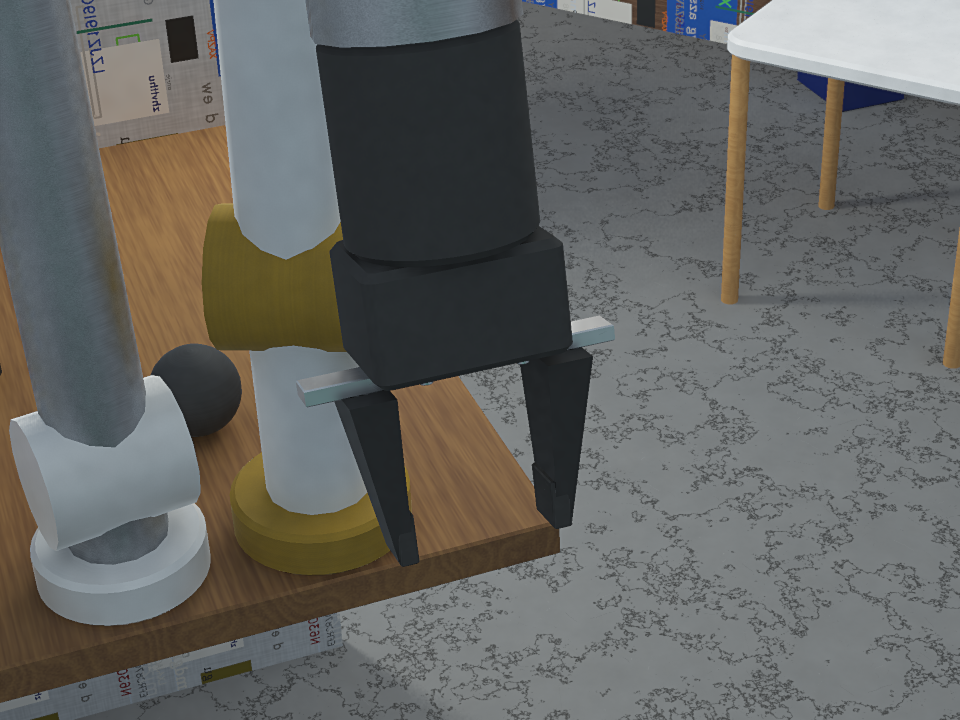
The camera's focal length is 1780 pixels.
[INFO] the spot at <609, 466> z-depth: 2.54 m
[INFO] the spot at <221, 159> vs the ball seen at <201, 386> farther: the spot at <221, 159>
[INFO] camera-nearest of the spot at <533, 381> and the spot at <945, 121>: the spot at <533, 381>
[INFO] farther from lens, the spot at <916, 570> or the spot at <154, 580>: the spot at <916, 570>
